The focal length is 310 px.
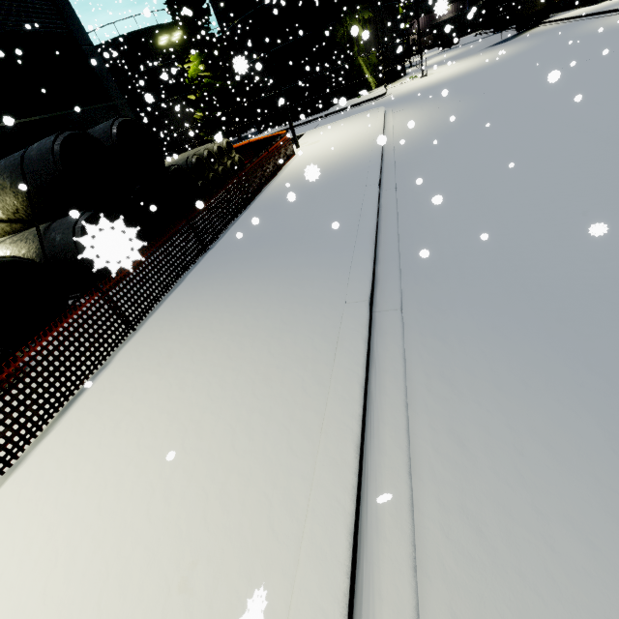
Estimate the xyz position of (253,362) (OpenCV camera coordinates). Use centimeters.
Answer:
(-72, 68, 402)

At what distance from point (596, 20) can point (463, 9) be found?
62.2m

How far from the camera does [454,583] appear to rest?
6.73 ft

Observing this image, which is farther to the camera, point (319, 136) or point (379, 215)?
point (319, 136)

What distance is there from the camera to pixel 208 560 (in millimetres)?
2367

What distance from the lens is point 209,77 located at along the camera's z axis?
104 ft

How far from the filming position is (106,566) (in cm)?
258

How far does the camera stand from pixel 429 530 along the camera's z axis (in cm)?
231

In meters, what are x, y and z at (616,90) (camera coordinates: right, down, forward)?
(8.70, -6.20, 8.77)

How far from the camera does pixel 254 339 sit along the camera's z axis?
14.4 ft

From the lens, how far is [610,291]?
136 inches

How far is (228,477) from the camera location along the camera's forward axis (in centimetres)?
288

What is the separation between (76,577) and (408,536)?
275 centimetres

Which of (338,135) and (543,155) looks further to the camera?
(338,135)

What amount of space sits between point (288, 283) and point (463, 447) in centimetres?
358

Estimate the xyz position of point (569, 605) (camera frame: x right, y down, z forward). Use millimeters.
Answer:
(1532, 1749, 1826)

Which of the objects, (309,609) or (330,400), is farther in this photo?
(330,400)

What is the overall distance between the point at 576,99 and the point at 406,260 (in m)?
7.51

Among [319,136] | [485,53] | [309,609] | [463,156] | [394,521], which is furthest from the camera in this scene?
[485,53]

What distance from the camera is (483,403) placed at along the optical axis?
9.61ft

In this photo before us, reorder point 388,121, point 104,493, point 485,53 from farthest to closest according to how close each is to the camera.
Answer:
point 485,53
point 388,121
point 104,493

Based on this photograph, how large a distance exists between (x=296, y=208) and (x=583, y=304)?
677cm

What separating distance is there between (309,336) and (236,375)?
1.06 metres
